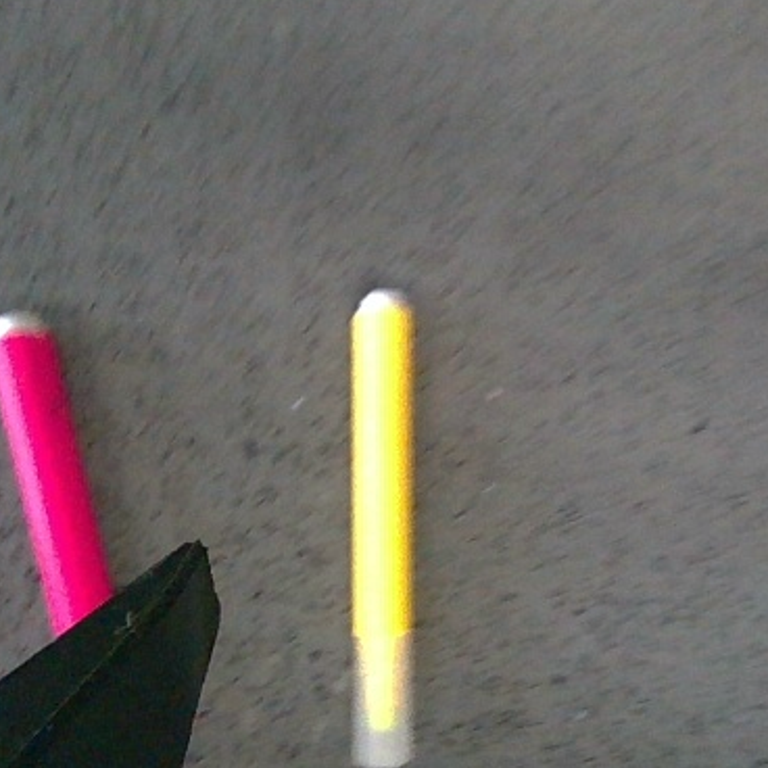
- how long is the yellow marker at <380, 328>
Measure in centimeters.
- I make the yellow marker at <380, 328> about 13.5 cm.
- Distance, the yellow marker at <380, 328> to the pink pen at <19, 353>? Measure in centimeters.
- Best guess: 9.6 cm.
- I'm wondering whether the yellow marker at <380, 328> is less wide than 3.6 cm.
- yes
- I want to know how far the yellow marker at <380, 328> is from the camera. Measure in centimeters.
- Close to 23.8 cm.
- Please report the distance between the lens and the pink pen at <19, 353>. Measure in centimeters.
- The camera is 22.0 cm from the pink pen at <19, 353>.
